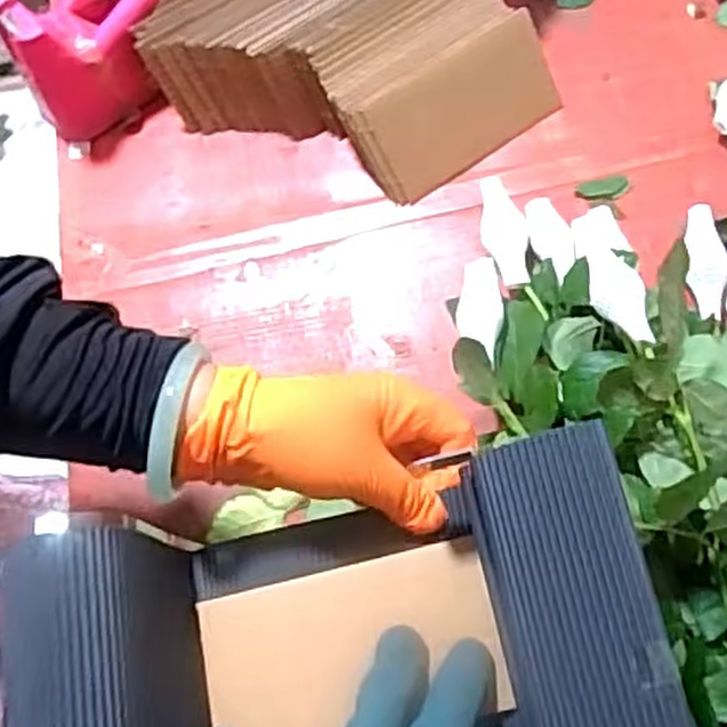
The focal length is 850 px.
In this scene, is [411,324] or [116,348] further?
[411,324]

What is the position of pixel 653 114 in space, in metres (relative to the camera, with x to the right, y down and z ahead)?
(0.213, -0.183, 0.598)

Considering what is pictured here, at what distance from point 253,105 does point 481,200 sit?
0.175m

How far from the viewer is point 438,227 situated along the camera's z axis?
1.949 feet

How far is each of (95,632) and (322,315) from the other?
11.11 inches

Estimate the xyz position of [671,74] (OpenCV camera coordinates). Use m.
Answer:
(0.231, -0.216, 0.605)

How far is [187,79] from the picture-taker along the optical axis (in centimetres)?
60.2

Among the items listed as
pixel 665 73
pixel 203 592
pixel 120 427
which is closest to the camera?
pixel 120 427

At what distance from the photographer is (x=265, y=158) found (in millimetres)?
635

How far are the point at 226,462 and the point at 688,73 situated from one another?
0.450 meters

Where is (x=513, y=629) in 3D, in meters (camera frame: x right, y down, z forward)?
(0.063, 0.110, 0.361)

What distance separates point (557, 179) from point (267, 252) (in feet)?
0.697

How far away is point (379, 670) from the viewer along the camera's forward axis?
1.290 feet

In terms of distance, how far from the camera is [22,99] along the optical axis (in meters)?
1.192

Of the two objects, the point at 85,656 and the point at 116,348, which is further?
the point at 116,348

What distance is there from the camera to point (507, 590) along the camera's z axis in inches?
14.30

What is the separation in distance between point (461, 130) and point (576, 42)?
13.3 cm

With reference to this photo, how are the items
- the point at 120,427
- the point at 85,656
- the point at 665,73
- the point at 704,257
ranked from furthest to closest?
the point at 665,73
the point at 704,257
the point at 120,427
the point at 85,656

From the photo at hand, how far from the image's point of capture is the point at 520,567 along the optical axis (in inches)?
14.12

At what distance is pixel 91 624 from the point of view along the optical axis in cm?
35.7

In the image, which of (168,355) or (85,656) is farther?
(168,355)

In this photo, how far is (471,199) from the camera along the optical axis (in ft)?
1.947

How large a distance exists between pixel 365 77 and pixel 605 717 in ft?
1.365
